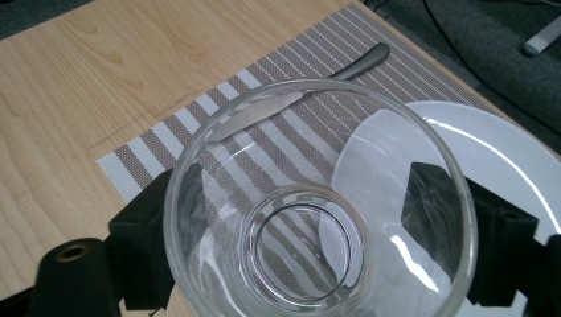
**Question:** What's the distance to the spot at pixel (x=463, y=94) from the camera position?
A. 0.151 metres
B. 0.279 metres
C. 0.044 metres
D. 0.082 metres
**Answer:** B

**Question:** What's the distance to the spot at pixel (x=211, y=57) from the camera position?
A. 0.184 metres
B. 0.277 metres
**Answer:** B

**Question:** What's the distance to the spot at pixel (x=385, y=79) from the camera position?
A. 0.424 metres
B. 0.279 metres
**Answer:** B

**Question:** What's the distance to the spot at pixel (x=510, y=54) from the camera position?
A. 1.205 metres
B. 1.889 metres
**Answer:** A

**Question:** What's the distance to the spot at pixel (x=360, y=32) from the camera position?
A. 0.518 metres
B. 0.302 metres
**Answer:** B

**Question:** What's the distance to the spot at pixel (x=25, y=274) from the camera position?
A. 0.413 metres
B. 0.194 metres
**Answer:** B

